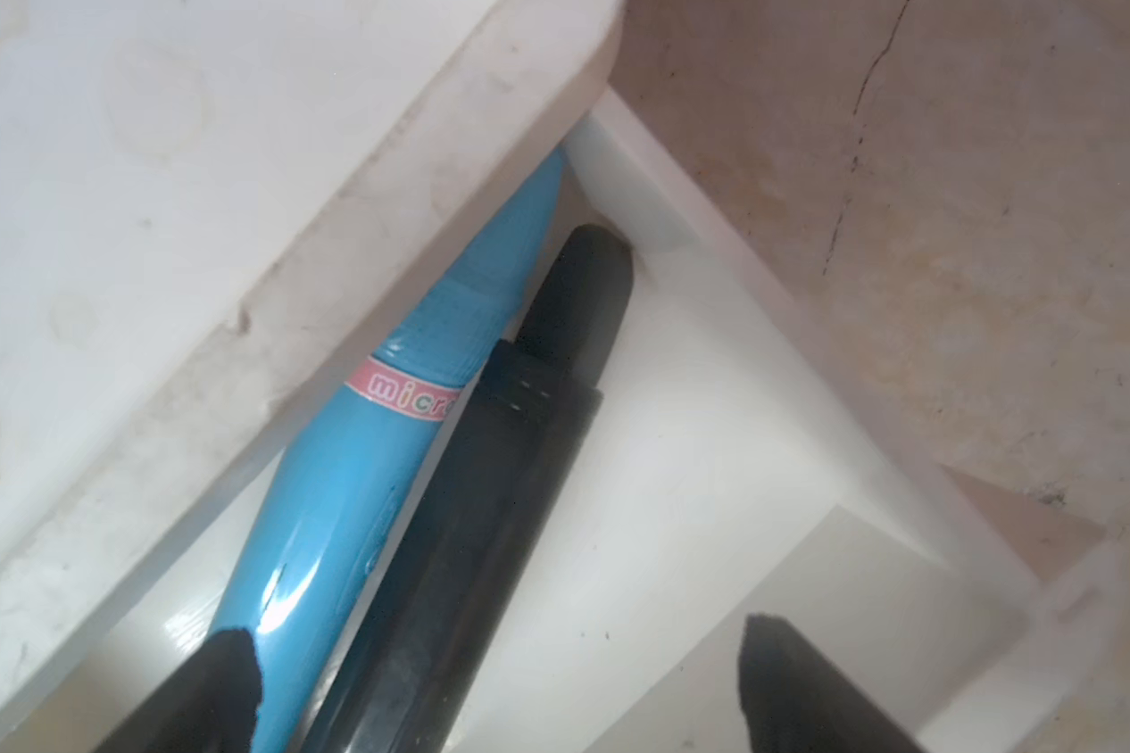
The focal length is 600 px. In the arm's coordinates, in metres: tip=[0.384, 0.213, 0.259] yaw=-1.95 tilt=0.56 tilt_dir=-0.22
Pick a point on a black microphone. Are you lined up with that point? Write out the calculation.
Black microphone: pixel (466, 552)
Where the gripper would land: (517, 573)
Error right in the image: about -0.013 m
Error up in the image: about 0.006 m
Image right, in the arm's axes = (cos(yaw), sin(yaw)) = (cos(-1.95), sin(-1.95)) = (-0.370, -0.929)
Image up, in the arm's axes = (-sin(yaw), cos(yaw)) = (0.929, -0.370)
Move = error right * image right + error up * image up = -0.013 * (-0.370, -0.929) + 0.006 * (0.929, -0.370) = (0.010, 0.010) m
Target = tip + move = (0.384, 0.213) + (0.010, 0.010) = (0.394, 0.223) m
Distance to move = sqrt(0.010^2 + 0.010^2) = 0.014 m
Lined up (within 0.02 m)? 0.014 < 0.02, so yes
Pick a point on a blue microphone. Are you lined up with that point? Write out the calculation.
Blue microphone: pixel (354, 476)
Where the gripper would land: (517, 573)
Error right in the image: about -0.038 m
Error up in the image: about 0.023 m
Image right, in the arm's axes = (cos(yaw), sin(yaw)) = (cos(-1.95), sin(-1.95)) = (-0.370, -0.929)
Image up, in the arm's axes = (-sin(yaw), cos(yaw)) = (0.929, -0.370)
Move = error right * image right + error up * image up = -0.038 * (-0.370, -0.929) + 0.023 * (0.929, -0.370) = (0.035, 0.027) m
Target = tip + move = (0.384, 0.213) + (0.035, 0.027) = (0.419, 0.240) m
Distance to move = sqrt(0.035^2 + 0.027^2) = 0.044 m
Lined up (within 0.02 m)? 0.044 >= 0.02, so no
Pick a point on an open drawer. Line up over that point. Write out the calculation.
Open drawer: pixel (698, 459)
Where the gripper would land: (517, 573)
Error right in the image: about 0.050 m
Error up in the image: about 0.026 m
Image right, in the arm's axes = (cos(yaw), sin(yaw)) = (cos(-1.95), sin(-1.95)) = (-0.370, -0.929)
Image up, in the arm's axes = (-sin(yaw), cos(yaw)) = (0.929, -0.370)
Move = error right * image right + error up * image up = 0.050 * (-0.370, -0.929) + 0.026 * (0.929, -0.370) = (0.006, -0.056) m
Target = tip + move = (0.384, 0.213) + (0.006, -0.056) = (0.390, 0.157) m
Distance to move = sqrt(0.006^2 + (-0.056)^2) = 0.056 m
Already lined up (within 0.02 m)? 0.056 >= 0.02, so no
